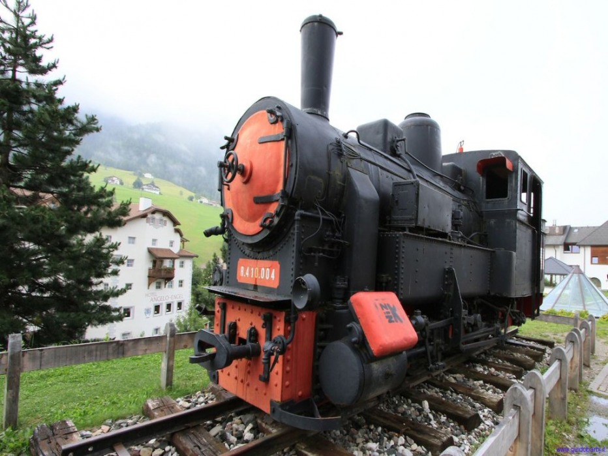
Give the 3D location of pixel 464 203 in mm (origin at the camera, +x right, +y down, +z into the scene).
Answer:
(2903, -436, 6727)

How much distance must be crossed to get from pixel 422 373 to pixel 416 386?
0.22 metres

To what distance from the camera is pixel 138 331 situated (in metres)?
37.2

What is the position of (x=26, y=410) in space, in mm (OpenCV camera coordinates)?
(-3093, 2035, 4152)

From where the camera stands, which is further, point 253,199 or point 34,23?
point 34,23

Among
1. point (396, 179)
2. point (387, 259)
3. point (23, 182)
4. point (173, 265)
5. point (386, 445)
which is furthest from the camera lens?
point (173, 265)

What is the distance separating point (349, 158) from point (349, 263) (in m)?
1.22

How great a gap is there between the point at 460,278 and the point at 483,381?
1576 millimetres

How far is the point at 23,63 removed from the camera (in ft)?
40.7

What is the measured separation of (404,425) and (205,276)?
40.1m

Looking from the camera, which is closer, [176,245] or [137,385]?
[137,385]

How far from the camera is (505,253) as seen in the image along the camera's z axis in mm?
6512

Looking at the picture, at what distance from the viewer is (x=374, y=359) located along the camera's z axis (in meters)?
3.25

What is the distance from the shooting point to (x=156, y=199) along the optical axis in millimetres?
79125

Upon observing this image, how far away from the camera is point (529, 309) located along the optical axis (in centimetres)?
850

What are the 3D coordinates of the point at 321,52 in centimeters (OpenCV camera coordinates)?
(20, -208, 442)

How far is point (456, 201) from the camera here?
6.41m

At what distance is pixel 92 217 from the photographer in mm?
12422

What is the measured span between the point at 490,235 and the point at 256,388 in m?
5.47

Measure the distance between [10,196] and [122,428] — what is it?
32.9ft

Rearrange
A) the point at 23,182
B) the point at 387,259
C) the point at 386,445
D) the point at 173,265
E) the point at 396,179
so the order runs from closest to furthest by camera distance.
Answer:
the point at 386,445 < the point at 387,259 < the point at 396,179 < the point at 23,182 < the point at 173,265

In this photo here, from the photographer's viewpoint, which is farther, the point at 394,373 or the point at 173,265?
the point at 173,265

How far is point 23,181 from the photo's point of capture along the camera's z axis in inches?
472
